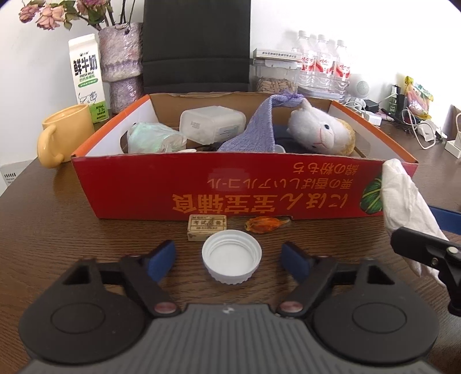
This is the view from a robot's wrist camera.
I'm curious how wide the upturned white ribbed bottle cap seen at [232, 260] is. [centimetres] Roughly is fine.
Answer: 4 cm
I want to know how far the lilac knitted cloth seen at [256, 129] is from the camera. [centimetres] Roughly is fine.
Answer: 21 cm
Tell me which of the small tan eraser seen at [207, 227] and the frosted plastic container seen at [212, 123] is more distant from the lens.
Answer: the frosted plastic container
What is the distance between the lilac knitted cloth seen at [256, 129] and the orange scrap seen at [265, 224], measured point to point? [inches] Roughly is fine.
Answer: 4 in
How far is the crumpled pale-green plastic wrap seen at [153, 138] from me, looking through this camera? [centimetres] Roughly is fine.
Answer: 22 cm
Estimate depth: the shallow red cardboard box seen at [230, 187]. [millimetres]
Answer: 163 mm
